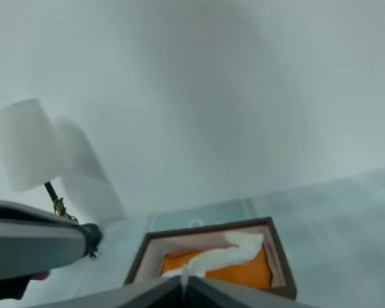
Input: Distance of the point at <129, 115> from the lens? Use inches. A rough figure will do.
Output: 18
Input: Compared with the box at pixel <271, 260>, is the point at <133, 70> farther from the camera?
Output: yes
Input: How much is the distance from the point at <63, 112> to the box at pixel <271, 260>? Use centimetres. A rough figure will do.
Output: 55
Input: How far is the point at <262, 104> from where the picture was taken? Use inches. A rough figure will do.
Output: 17
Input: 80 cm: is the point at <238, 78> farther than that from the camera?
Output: no
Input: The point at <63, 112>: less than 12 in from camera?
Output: no
